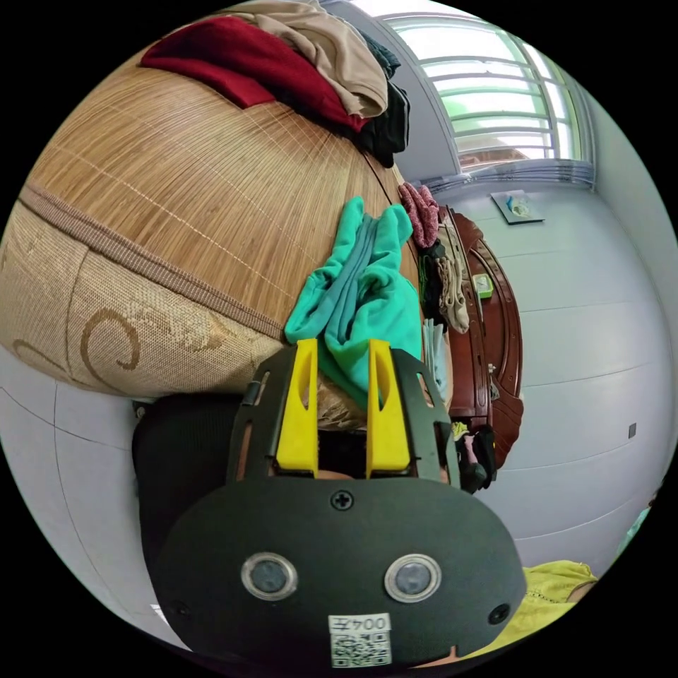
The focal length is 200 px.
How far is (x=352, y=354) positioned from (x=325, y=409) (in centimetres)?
12.2

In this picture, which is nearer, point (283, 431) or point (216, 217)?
point (283, 431)

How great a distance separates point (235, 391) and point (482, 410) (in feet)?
4.304

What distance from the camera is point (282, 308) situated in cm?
18.4

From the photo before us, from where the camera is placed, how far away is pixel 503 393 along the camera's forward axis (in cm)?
104.6

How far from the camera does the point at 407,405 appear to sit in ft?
0.262

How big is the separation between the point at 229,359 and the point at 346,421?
25.4 centimetres

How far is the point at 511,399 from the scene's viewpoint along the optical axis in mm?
1005

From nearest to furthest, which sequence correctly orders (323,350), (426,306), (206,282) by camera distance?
1. (206,282)
2. (323,350)
3. (426,306)

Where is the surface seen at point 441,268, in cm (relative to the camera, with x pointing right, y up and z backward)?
(52.2, 39.6, -91.7)

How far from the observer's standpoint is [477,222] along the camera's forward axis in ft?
5.152

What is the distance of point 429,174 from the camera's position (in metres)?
1.637

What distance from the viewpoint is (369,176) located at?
0.510m

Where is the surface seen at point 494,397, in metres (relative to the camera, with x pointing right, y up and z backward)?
(1.008, -0.343, -1.053)

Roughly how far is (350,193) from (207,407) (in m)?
0.465

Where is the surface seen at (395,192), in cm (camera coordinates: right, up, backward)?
(28.3, 79.2, -83.6)

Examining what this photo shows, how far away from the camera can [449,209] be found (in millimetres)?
1639

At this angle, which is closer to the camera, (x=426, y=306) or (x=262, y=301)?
(x=262, y=301)

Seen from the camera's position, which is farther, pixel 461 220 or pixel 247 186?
pixel 461 220

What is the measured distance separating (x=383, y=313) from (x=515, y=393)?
1425mm

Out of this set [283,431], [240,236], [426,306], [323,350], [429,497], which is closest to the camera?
[429,497]

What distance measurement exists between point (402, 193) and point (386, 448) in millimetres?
1307

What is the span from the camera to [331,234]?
281 mm
